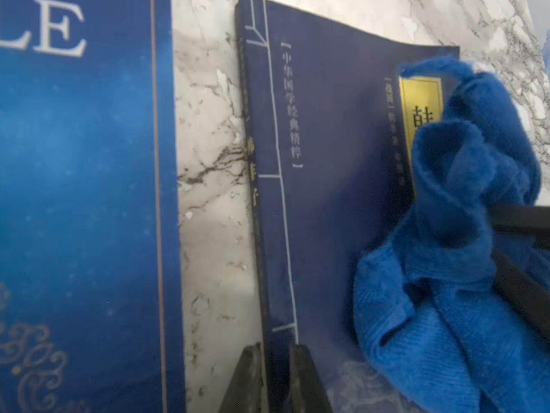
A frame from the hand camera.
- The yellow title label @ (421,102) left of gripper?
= No.
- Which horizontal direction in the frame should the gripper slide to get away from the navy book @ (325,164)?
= left
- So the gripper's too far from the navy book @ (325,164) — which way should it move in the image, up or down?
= up
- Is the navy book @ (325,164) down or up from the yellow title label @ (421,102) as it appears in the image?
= down
